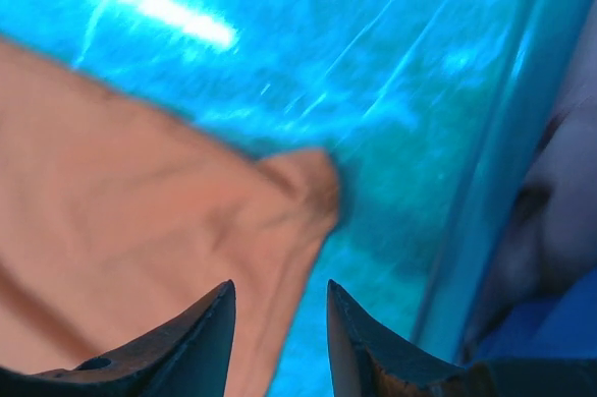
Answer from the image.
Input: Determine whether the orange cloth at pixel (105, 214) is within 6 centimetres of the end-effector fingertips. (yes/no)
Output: No.
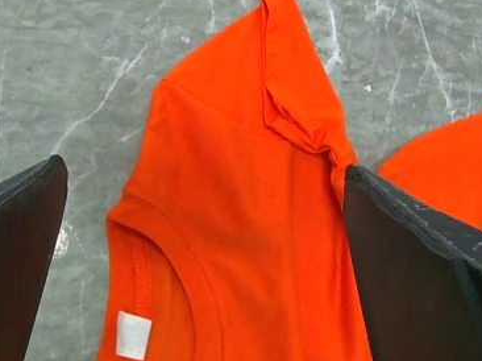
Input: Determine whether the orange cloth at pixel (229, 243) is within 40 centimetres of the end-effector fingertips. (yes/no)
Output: Yes.
